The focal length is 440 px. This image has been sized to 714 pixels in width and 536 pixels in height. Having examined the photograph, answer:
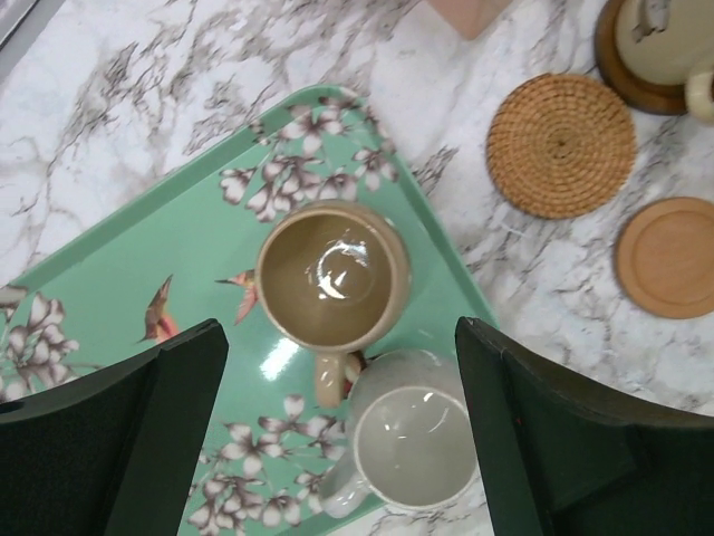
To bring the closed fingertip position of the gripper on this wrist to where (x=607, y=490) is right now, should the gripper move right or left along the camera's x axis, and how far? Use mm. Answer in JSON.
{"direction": "right", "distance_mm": 42}

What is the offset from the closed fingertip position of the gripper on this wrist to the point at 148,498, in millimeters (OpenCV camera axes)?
(-39, 30, -55)

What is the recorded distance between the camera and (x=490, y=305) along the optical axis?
0.340 metres

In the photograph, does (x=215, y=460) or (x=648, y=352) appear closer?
(x=648, y=352)

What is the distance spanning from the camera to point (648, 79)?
0.306 metres

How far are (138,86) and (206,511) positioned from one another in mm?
363

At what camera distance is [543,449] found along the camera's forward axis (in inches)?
3.19

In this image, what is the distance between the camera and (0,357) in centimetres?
38.2

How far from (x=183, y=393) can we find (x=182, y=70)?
329 millimetres

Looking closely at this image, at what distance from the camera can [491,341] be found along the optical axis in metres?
0.117

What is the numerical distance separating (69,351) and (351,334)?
0.267 metres

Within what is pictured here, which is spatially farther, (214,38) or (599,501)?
(214,38)

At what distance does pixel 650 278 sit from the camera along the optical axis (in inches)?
12.66

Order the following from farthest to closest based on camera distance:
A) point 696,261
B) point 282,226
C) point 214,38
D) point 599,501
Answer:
point 214,38 > point 696,261 > point 282,226 > point 599,501

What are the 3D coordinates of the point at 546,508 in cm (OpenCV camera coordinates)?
(3.4, 4.4, 8.1)

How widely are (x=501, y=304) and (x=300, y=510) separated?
23.6 cm

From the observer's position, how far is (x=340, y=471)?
0.978ft

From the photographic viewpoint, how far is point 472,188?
337 millimetres

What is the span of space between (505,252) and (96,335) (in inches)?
13.65

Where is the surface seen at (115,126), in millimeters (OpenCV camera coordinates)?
(-207, -124, 364)

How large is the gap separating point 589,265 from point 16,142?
487mm

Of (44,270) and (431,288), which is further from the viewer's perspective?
(44,270)

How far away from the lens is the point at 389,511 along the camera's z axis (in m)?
0.358

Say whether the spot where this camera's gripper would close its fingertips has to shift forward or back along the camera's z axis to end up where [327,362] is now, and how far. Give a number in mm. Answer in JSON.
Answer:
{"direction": "forward", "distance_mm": 122}

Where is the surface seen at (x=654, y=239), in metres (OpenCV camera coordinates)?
(0.216, -0.025, 0.319)

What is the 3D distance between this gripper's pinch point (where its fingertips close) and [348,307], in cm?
18.2

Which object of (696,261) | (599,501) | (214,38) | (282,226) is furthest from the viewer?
(214,38)
